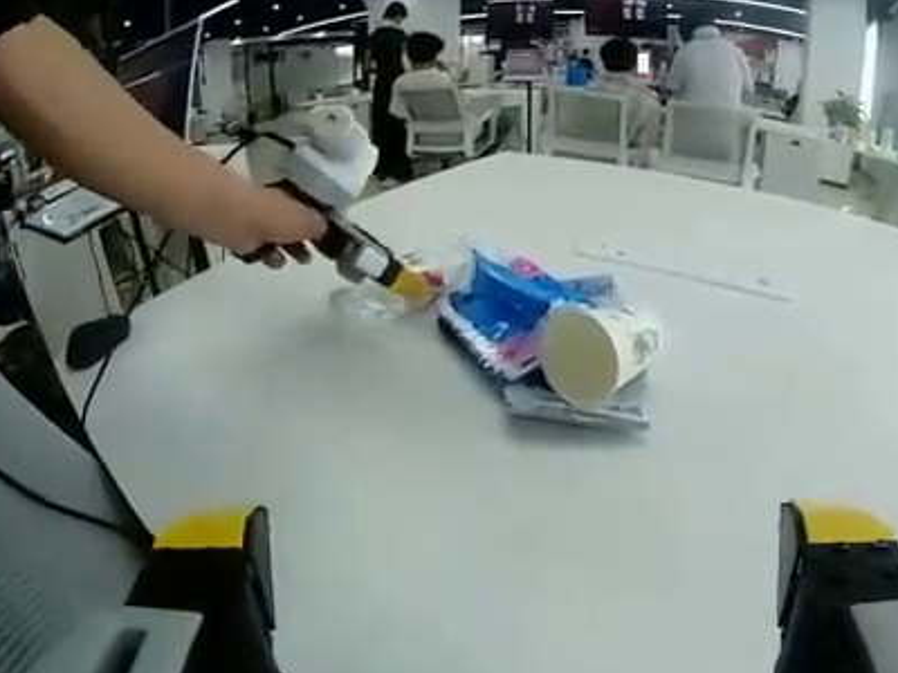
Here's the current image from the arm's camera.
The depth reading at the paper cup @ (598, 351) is 31.7 cm.
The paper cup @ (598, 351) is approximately 8.1 cm in width.
